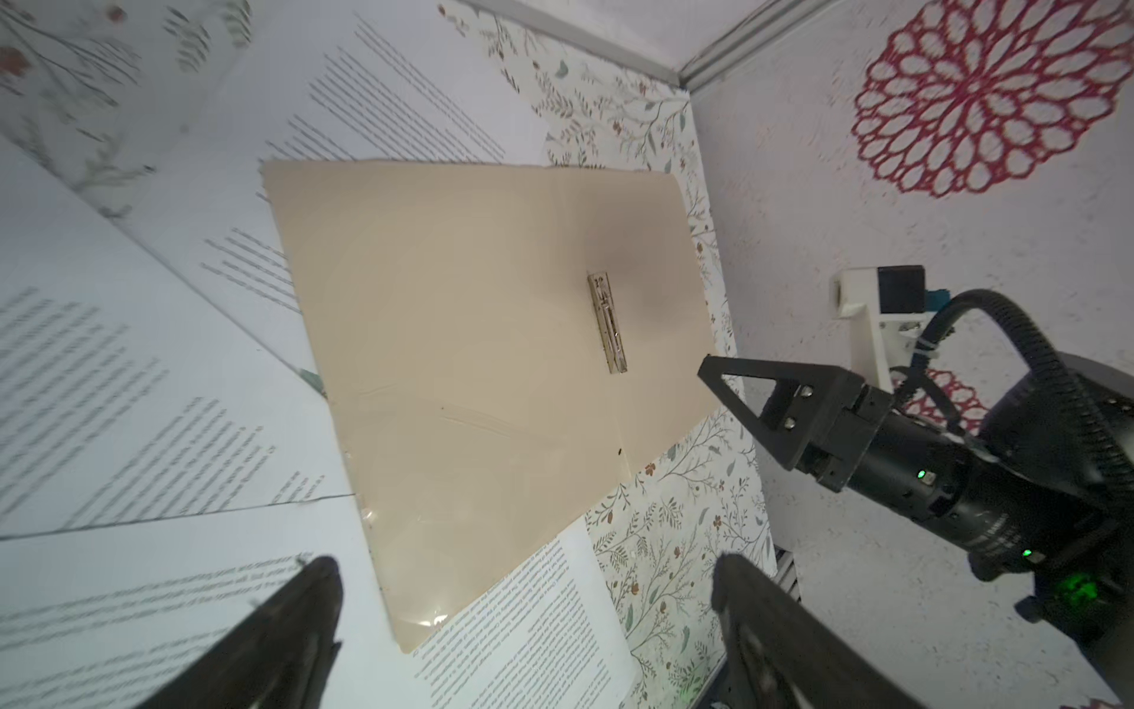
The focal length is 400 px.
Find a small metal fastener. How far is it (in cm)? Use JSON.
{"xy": [607, 322], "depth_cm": 41.7}
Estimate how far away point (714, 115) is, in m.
0.625
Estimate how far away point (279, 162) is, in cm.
24.9
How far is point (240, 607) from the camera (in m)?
0.215
